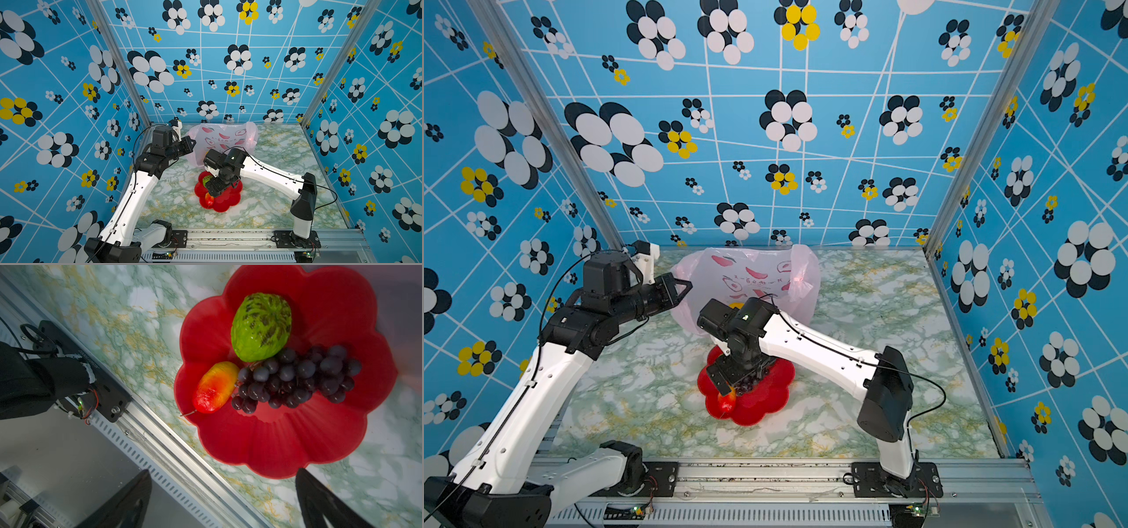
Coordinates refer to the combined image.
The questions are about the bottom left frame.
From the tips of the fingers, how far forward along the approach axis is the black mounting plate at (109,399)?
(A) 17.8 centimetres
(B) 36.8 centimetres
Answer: A
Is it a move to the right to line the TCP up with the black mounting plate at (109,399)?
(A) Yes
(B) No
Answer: B
